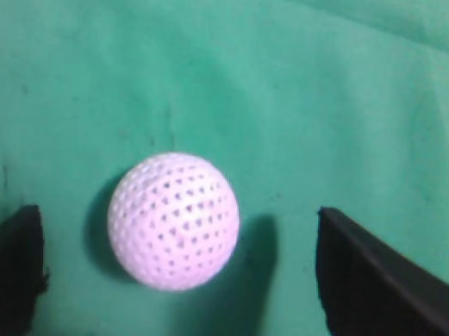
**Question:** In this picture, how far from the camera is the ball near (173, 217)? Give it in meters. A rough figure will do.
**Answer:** 0.12

